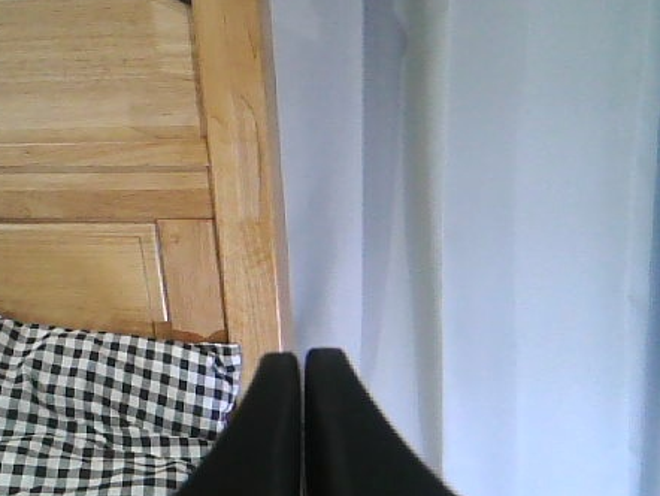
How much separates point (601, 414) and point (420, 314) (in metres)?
0.232

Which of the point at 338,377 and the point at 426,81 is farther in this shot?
the point at 426,81

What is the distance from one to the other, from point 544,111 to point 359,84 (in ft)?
0.638

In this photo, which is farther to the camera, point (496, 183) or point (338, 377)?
point (496, 183)

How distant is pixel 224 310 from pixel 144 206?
136mm

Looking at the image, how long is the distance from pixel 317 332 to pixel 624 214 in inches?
14.12

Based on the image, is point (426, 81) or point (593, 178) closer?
point (426, 81)

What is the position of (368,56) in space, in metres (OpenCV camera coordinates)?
(0.041, -0.207, 0.792)

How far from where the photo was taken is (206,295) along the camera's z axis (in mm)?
770

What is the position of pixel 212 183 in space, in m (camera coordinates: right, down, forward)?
(-0.113, -0.063, 0.710)

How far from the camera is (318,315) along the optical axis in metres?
0.874

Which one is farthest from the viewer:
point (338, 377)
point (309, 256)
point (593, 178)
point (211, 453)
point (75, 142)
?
point (309, 256)

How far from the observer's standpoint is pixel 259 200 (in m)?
0.711

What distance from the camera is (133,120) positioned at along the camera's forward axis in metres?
0.702

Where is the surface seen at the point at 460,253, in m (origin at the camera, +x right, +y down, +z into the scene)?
(0.136, 0.005, 0.780)

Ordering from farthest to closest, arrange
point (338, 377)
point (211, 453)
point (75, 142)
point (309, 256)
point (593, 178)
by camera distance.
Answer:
point (309, 256)
point (593, 178)
point (75, 142)
point (338, 377)
point (211, 453)

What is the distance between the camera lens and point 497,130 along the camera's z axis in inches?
30.26

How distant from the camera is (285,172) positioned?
0.830 metres

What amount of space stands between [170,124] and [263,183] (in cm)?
10.5

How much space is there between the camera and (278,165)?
73.1 centimetres

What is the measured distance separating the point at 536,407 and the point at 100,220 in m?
0.524

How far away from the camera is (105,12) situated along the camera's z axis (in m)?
0.667

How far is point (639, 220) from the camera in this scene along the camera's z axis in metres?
0.785
